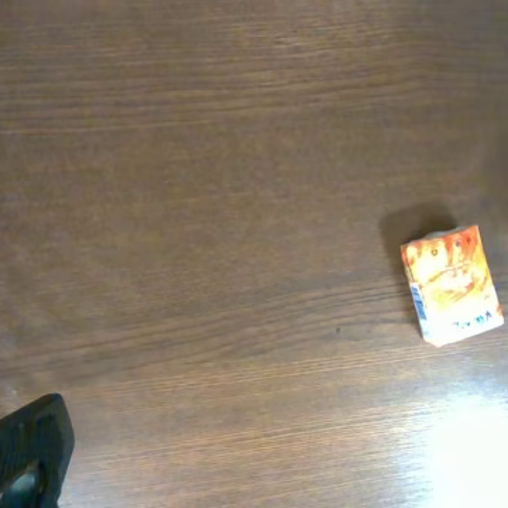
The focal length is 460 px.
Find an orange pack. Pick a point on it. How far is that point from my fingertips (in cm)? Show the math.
Where the fingertips would meet: pixel (295, 417), depth ~ 9.5 cm
Orange pack: pixel (446, 268), depth ~ 31.5 cm
Ahead = object depth - fingertip depth = 31.5 - 9.5 = 22.0 cm
Right of the fingertips ~ 10.2 cm
Down from the fingertips ~ -2.5 cm
Total distance = sqrt(ahead**2 + right**2 + down**2) = sqrt(22.0**2 + 10.2**2 + (-2.5)**2) = 24.4 cm
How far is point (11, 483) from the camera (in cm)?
7.7
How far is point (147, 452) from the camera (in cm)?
33.1
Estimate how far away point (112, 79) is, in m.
0.32
